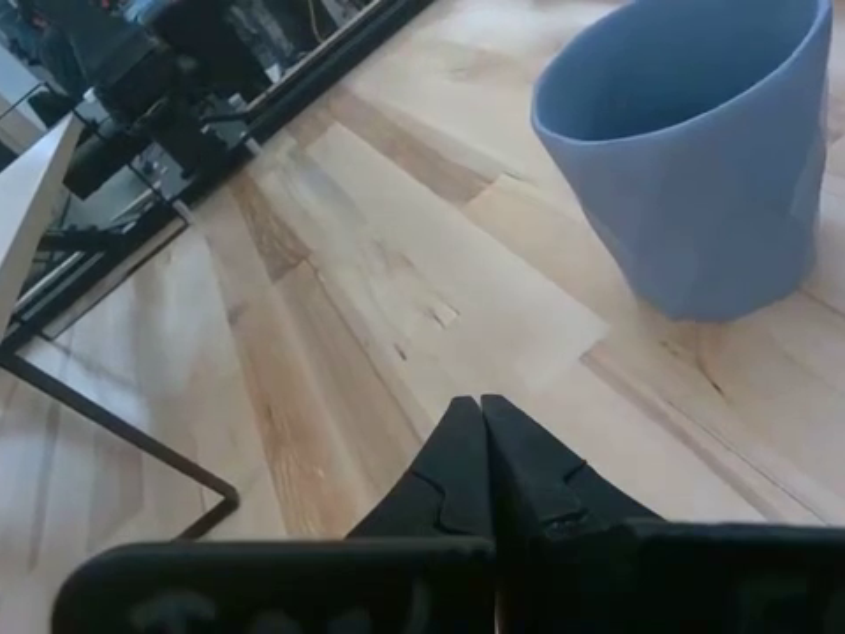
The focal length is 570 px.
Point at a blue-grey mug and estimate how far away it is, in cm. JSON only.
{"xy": [680, 95], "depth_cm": 22.4}
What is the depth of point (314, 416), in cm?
31.2
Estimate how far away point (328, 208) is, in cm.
46.3
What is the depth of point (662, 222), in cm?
18.5
